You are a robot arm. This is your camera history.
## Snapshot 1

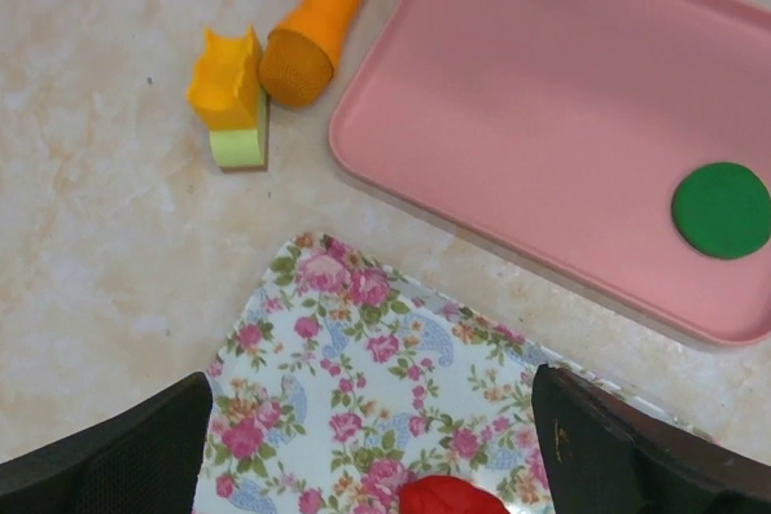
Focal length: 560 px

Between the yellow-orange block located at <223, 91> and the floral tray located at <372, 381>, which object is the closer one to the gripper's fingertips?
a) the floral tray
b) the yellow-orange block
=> a
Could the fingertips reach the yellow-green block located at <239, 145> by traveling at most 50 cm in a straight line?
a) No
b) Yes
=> b
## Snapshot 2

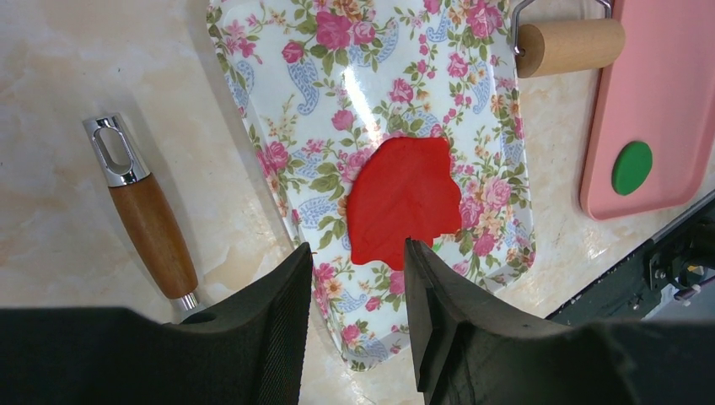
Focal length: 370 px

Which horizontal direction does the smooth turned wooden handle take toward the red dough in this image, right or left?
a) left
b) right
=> b
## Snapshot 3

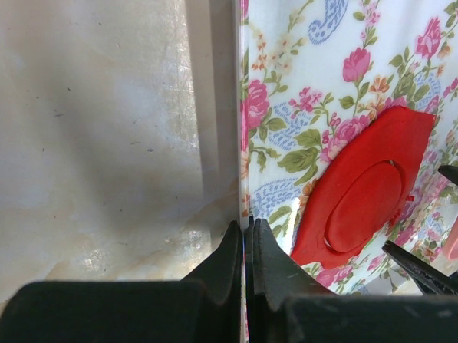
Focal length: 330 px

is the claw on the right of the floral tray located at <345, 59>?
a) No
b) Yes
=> a
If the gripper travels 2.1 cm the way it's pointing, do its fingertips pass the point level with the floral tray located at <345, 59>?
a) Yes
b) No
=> b
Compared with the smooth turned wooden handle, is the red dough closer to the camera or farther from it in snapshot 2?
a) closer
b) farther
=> b
